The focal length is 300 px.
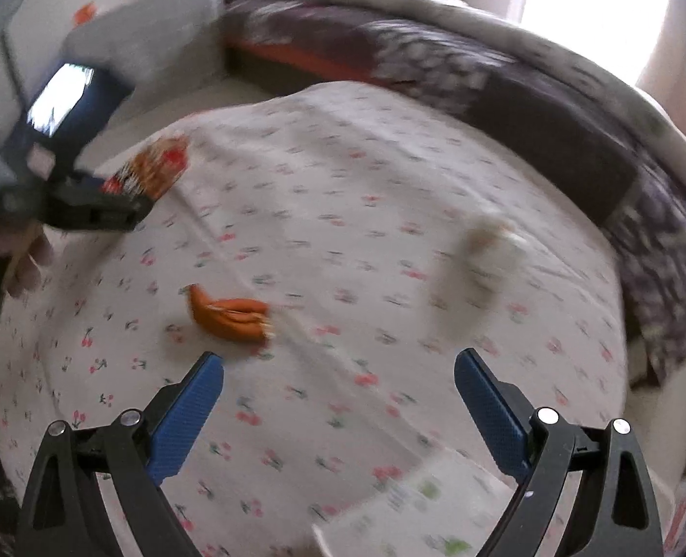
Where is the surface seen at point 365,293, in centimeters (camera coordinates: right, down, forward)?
(1.6, 1.0, 20.9)

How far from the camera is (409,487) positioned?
0.12 metres

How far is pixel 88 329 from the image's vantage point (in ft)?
0.58

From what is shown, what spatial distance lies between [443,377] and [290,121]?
319 mm

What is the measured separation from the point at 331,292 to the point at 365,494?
13.5 centimetres

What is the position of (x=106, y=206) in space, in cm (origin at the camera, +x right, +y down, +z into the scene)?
(-14.9, -4.5, 14.2)

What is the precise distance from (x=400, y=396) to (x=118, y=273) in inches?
9.58

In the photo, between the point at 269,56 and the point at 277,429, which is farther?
the point at 269,56

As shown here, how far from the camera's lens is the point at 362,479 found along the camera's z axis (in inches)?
5.69

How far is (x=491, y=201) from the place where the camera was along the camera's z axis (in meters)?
0.26

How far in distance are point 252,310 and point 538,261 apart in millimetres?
236

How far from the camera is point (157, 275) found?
20.9 centimetres

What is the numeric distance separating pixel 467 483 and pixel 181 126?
459 mm

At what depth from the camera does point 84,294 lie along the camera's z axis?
0.632 ft

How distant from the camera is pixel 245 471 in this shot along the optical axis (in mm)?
142

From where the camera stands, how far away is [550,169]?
1.054 feet

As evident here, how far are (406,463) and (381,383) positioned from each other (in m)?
0.05

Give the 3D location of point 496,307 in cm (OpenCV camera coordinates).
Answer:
(11.5, 2.2, 20.6)

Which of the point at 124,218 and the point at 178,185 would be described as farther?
the point at 178,185

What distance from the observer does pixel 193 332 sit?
0.613 ft

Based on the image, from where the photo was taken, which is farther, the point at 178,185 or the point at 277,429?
the point at 178,185

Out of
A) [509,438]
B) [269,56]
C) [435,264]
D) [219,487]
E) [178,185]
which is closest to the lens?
[509,438]

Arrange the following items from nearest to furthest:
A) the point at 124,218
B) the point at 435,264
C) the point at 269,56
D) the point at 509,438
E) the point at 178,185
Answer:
the point at 509,438 < the point at 124,218 < the point at 435,264 < the point at 178,185 < the point at 269,56
